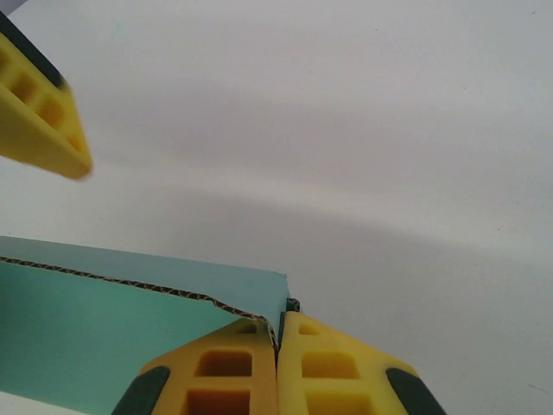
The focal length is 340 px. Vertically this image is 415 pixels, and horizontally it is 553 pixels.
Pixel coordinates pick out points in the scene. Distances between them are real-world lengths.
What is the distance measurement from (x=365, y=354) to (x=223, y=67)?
1.131 feet

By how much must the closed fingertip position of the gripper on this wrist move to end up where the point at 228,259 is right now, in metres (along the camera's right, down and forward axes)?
(-0.035, 0.000, 0.138)

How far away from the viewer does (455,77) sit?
282 millimetres

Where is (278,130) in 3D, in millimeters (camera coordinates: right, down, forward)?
(0, -66, 289)

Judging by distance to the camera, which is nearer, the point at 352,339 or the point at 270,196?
the point at 352,339

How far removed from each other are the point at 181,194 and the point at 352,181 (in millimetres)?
134

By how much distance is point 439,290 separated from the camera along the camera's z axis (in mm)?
194

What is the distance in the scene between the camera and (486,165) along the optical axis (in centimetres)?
23.1

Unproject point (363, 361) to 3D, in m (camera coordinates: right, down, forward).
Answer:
(0.017, 0.031, 0.066)

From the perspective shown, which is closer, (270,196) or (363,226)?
(363,226)

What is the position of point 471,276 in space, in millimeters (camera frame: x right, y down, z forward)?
(112, 40, 194)

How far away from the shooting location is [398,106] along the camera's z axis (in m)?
0.277

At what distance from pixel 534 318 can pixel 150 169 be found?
0.288 metres

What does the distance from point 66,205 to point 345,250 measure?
24.0 cm

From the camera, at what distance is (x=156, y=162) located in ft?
0.972

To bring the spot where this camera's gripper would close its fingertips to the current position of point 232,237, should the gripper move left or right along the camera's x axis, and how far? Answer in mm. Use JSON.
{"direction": "left", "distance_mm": 33}

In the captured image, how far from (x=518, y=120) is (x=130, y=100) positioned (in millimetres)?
356

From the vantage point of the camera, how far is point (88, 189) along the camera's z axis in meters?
0.296

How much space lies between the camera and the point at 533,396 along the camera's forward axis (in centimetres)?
15.9

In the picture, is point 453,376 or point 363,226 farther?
point 363,226

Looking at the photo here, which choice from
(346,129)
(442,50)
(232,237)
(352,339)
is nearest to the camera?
(352,339)

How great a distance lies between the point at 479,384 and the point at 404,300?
5.2 centimetres

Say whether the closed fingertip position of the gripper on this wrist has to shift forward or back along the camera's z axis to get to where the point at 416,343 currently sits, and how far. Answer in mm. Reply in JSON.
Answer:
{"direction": "forward", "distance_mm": 87}

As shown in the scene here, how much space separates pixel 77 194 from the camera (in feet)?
0.968

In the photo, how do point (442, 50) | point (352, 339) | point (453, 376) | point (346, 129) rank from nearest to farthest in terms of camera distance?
point (352, 339) → point (453, 376) → point (346, 129) → point (442, 50)

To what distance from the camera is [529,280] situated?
18.7 cm

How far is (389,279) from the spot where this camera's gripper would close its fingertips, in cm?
12.8
